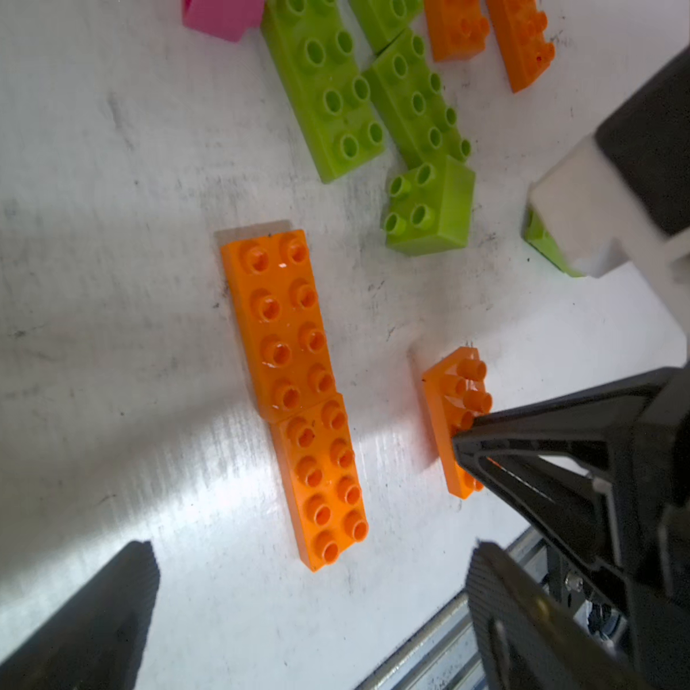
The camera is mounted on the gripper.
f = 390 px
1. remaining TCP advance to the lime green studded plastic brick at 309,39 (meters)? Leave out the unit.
0.105
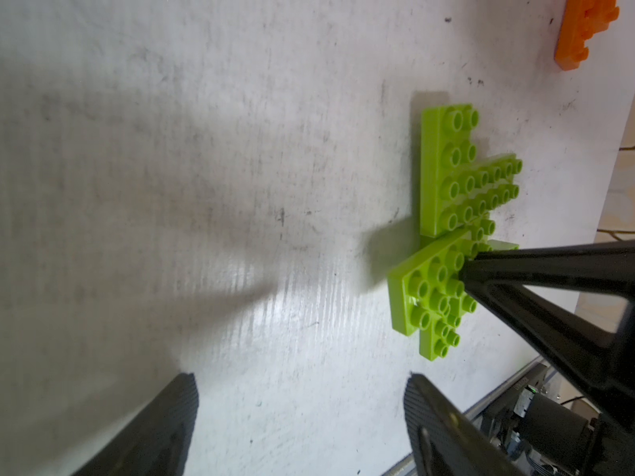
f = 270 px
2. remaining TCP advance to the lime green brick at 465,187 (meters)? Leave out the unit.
0.077
